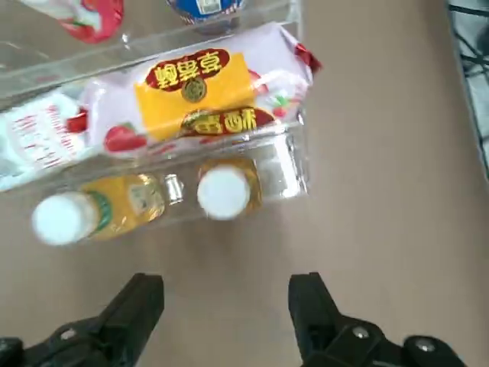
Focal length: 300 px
[INFO] width across the juice bottle near (x=109, y=206): 5.6 cm.
[INFO] the juice bottle near (x=109, y=206) camera depth: 27.3 cm.
